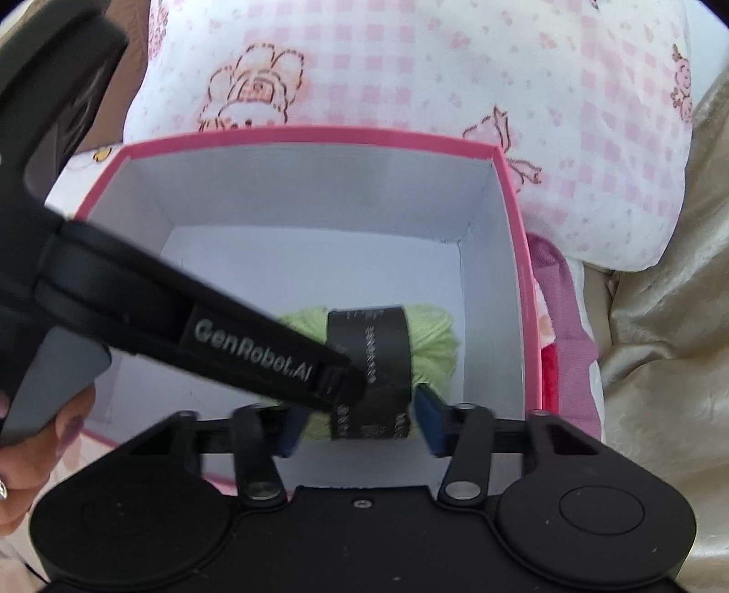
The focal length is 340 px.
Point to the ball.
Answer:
[432,346]

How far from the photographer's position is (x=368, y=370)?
0.112 m

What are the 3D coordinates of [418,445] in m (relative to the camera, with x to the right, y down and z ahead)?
(0.036, 0.078, 0.203)

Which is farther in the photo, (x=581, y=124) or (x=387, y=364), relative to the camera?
(x=581, y=124)

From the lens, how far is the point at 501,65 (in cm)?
18.3

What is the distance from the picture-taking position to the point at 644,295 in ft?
1.318

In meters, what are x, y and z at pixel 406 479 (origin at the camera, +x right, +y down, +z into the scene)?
(0.028, 0.098, 0.196)

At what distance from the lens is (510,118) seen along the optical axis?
20.2 cm

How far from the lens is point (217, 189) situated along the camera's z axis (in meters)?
0.224

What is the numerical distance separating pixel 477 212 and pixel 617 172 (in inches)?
5.38

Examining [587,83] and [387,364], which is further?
[587,83]

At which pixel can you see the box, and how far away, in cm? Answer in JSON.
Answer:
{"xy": [319, 134], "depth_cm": 17.9}

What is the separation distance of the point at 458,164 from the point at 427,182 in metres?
0.024

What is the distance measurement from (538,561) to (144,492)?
6.8 centimetres

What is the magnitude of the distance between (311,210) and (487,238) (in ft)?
0.417

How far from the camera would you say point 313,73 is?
8.16 inches

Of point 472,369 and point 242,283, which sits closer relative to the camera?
point 472,369

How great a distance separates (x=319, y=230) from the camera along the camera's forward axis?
0.856 ft

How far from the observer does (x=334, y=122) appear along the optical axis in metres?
0.224
